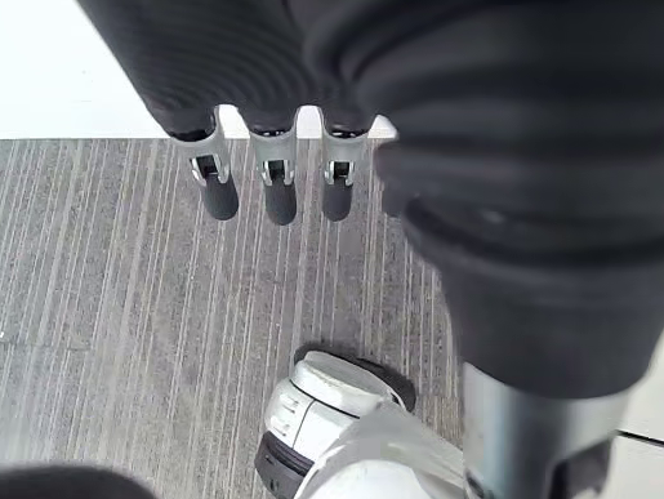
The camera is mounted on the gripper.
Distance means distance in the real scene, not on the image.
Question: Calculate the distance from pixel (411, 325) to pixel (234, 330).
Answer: 303mm

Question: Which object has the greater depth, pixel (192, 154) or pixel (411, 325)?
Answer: pixel (411, 325)

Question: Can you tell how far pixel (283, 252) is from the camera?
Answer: 695mm

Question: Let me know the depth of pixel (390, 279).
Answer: 663mm

